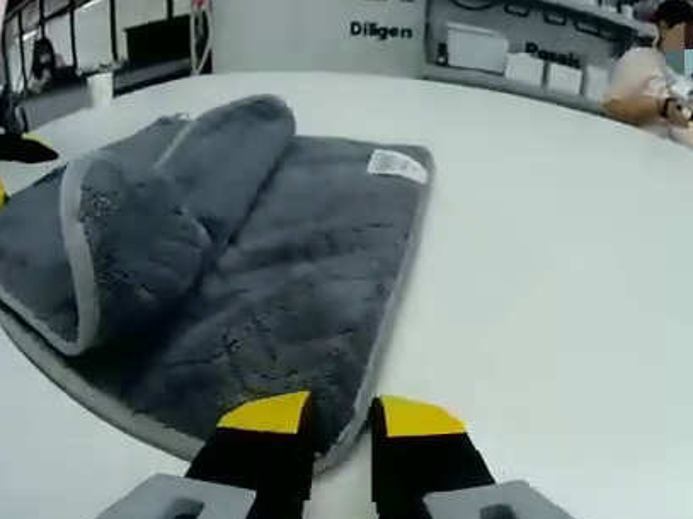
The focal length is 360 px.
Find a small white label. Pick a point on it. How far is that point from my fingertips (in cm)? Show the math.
Where the fingertips would meet: at (361, 378), depth ≈ 12.8 cm
Small white label: at (389, 164), depth ≈ 30.1 cm
Forward = object depth - fingertip depth = 30.1 - 12.8 = 17.3 cm
Right of the fingertips ≈ 3.8 cm
Down from the fingertips ≈ -11.3 cm
Distance = √(forward² + right² + down²) = √(17.3² + 3.8² + (-11.3)²) = 21.0 cm
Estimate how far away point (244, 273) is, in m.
0.180
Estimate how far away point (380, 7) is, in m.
2.251
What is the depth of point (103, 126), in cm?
52.6
